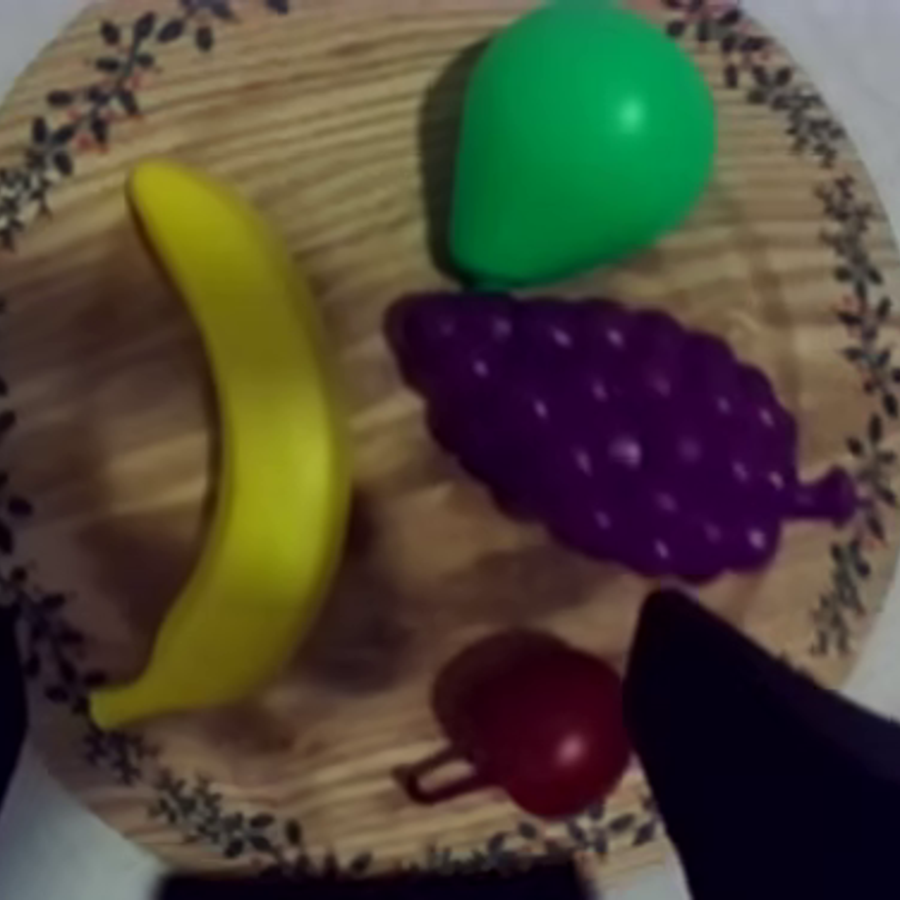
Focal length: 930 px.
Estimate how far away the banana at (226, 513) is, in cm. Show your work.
Physical span ≈ 13.6 cm
Endpoints: (212, 705), (250, 206)
Apparent span = √((250 - 212)² + (705 - 206)²) = 500 px
Depth = focal length × physical span / apparent span = 930 × 13.6 / 500 = 25.3 cm
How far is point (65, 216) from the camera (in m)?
0.25
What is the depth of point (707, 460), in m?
0.23
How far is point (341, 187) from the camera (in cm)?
26.6
